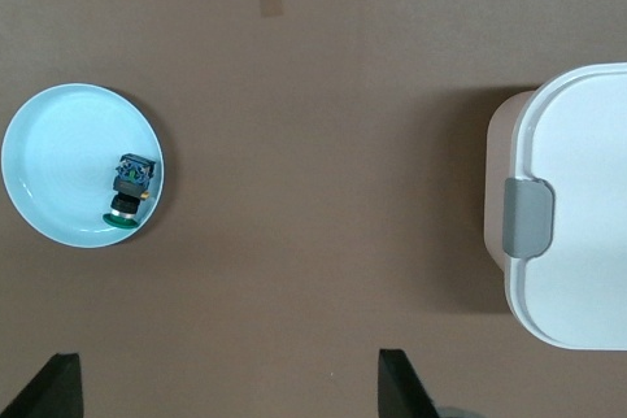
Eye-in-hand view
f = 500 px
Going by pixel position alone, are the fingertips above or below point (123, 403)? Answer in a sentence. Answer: In the photo, the fingertips are above point (123, 403).
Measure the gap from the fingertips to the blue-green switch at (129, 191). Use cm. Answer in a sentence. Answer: It measures 40.6 cm.
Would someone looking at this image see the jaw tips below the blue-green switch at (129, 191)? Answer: Yes.
